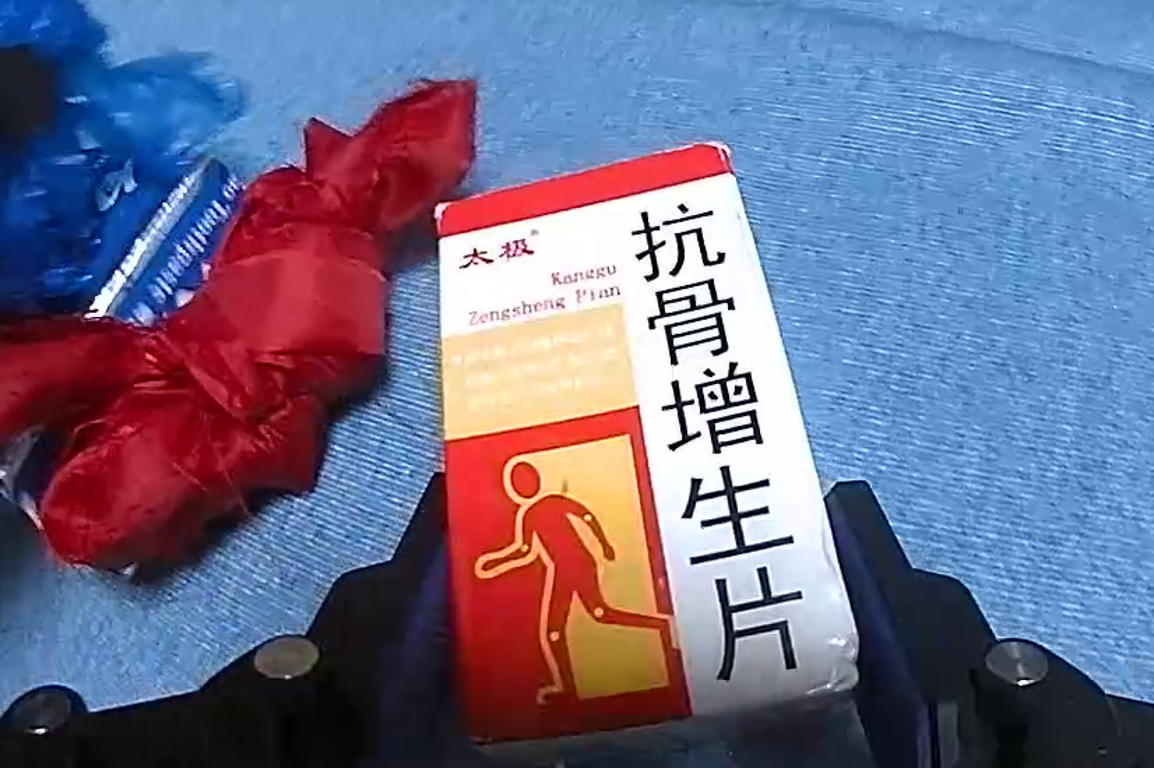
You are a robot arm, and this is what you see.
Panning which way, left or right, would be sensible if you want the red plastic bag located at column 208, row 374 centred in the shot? Left
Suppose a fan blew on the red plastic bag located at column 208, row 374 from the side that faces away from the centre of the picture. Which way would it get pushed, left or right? Right
